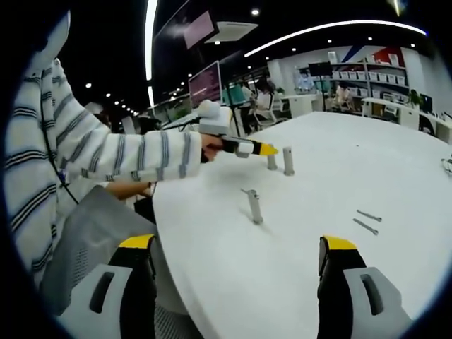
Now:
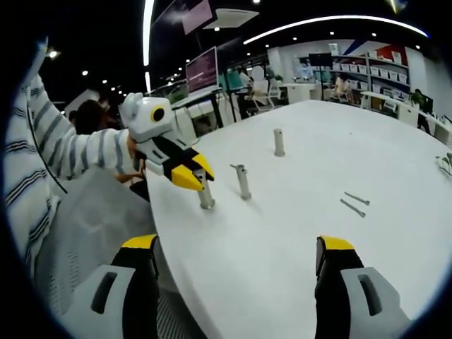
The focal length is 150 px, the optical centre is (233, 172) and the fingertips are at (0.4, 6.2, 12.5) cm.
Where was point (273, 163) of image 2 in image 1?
[283, 183]
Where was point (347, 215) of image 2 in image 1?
[360, 233]
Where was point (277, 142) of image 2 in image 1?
[287, 161]
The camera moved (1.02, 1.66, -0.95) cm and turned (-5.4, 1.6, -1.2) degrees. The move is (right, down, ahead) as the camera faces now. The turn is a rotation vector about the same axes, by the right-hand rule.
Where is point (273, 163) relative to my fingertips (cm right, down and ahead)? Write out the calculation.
Same point in image 1: (283, 183)
Lens distortion: small
With the camera's turn undone = (283, 183) rotated by (5.4, -1.6, 1.2) degrees = (278, 170)
Parallax in y = 170 - 163 = 7 px, too small to triangulate
Depth ≈ 32.5 cm
Right of the camera ≈ 9.0 cm
Down from the camera ≈ -2.1 cm
Offset = (right, down, depth) - fingertips = (9.0, -2.1, 32.5) - (0.4, 6.2, 12.5) = (8.6, -8.3, 20.0) cm
Between the fingers? no
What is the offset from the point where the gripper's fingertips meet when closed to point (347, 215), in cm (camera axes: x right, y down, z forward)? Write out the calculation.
Same point in image 1: (360, 233)
Lens distortion: too large to triangulate
Depth ≈ 16.7 cm
Right of the camera ≈ 16.8 cm
Down from the camera ≈ 6.3 cm
Offset = (right, down, depth) - fingertips = (16.8, 6.3, 16.7) - (0.4, 6.2, 12.5) = (16.4, 0.1, 4.2) cm
Between the fingers? no
